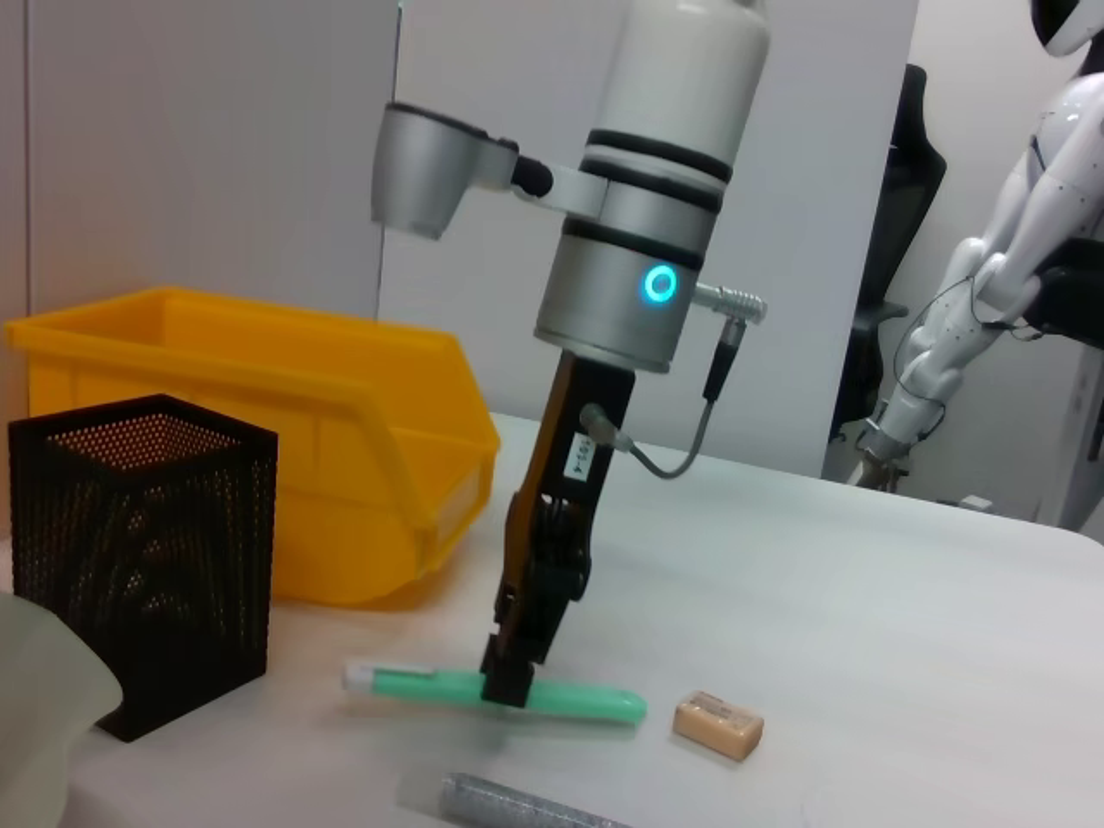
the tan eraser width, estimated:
2.0 cm
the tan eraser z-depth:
44.1 cm
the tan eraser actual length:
3.5 cm
